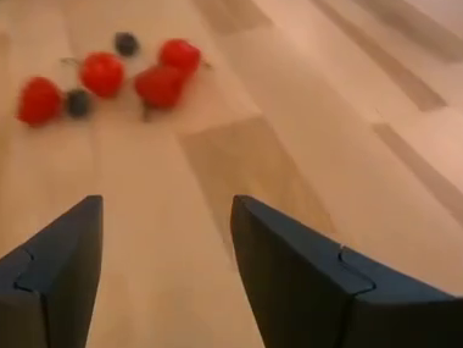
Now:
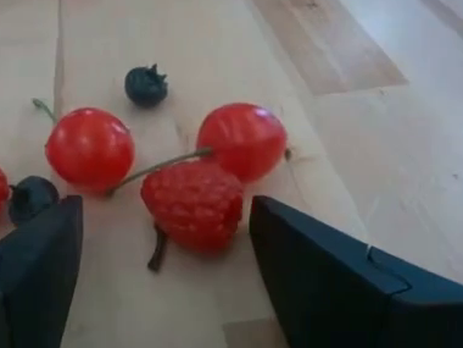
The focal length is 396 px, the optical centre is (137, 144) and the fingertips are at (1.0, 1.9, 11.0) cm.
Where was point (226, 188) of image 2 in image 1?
[172, 73]
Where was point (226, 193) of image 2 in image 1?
[172, 75]
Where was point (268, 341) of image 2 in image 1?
[202, 140]
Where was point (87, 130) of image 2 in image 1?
[100, 62]
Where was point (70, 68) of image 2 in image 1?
[78, 43]
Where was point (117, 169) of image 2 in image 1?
[118, 79]
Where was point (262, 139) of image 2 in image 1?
[188, 52]
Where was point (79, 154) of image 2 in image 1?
[98, 74]
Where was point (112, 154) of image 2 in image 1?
[114, 74]
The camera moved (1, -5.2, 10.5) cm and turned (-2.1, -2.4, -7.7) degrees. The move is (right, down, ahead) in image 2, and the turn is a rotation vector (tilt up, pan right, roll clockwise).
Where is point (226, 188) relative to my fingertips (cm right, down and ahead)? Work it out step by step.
Match in image 1: (172, 73)
Lens distortion: small
Corrected for the turn = (172, 73) rotated by (2.1, 2.4, 7.7) degrees = (199, 64)
Shift in y = 64 - 188 = -124 px
Pixels from centre = 64 - 144 = -80 px
Depth = (focal length * move down - pixels from centre * move ahead) / shift = (396 * (-5.2) - (-80) * 10.5) / (-124) = (-2059.2 - (-840)) / (-124) = -1219.2 / (-124) = 9.8 cm
Right of the camera = (x - centre x) * depth / focal length = (226 - 137) * 9.8 / 396 = 2.2 cm
Down from the camera = (y - centre y) * depth / focal length = (188 - 144) * 9.8 / 396 = 1.1 cm
Offset = (right, down, depth) - fingertips = (2.2, 1.1, 9.8) - (1.0, 1.9, 11.0) = (1.2, -0.8, -1.2) cm
Between the fingers? maybe
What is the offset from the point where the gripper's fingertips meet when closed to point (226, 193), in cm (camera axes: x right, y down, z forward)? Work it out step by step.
Match in image 1: (172, 75)
Lens distortion: small
Corrected for the turn = (172, 75) rotated by (2.1, 2.4, 7.7) degrees = (199, 66)
Shift in y = 66 - 193 = -127 px
Pixels from centre = 66 - 144 = -78 px
Depth = (focal length * move down - pixels from centre * move ahead) / shift = (396 * (-5.2) - (-78) * 10.5) / (-127) = (-2059.2 - (-819)) / (-127) = -1240.2 / (-127) = 9.8 cm
Right of the camera = (x - centre x) * depth / focal length = (226 - 137) * 9.8 / 396 = 2.2 cm
Down from the camera = (y - centre y) * depth / focal length = (193 - 144) * 9.8 / 396 = 1.2 cm
Offset = (right, down, depth) - fingertips = (2.2, 1.2, 9.8) - (1.0, 1.9, 11.0) = (1.2, -0.7, -1.2) cm
Between the fingers? maybe
